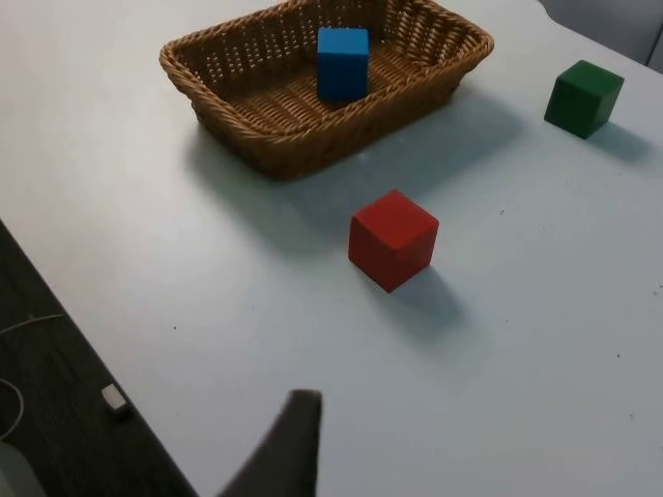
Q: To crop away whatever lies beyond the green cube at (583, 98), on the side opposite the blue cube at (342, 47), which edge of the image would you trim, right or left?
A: Right.
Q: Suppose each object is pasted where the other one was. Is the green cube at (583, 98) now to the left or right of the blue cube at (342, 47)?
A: Left.
